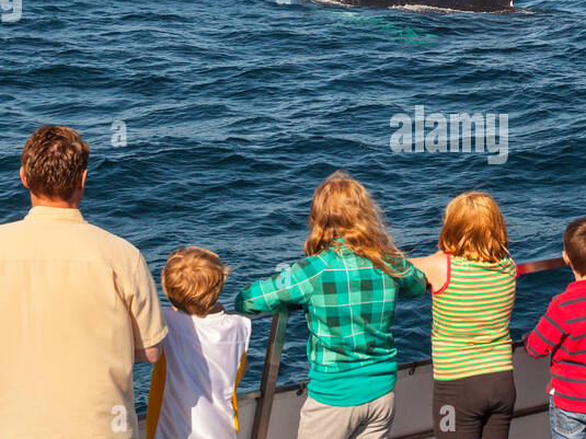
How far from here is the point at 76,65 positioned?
90.6 feet

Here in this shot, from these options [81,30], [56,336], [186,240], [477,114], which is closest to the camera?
[56,336]

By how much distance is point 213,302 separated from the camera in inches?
227

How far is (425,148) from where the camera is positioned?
75.0 feet

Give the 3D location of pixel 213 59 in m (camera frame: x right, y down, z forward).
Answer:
(-1.77, -3.59, 28.31)

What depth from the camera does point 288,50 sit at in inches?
1154

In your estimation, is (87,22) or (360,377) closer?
(360,377)

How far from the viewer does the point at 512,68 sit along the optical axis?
27248 mm

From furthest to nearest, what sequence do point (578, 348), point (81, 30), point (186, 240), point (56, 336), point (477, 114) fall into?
point (81, 30) > point (477, 114) > point (186, 240) > point (578, 348) > point (56, 336)

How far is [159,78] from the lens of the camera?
1060 inches

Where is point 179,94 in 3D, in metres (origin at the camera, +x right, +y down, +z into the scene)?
(-2.29, -2.54, 25.71)

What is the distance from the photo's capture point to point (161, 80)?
2678cm

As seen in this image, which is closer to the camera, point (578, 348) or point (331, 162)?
point (578, 348)

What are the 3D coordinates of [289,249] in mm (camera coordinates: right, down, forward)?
(-39, 428, 18275)

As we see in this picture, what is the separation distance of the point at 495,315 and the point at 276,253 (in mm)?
12189

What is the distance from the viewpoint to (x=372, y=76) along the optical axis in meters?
27.1

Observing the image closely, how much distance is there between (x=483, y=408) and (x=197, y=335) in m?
1.41

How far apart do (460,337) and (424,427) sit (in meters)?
0.96

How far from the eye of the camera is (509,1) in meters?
32.7

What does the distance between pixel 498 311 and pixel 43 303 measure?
2.11 metres

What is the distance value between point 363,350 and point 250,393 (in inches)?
30.4

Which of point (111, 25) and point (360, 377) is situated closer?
point (360, 377)

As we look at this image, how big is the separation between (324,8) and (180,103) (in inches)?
372
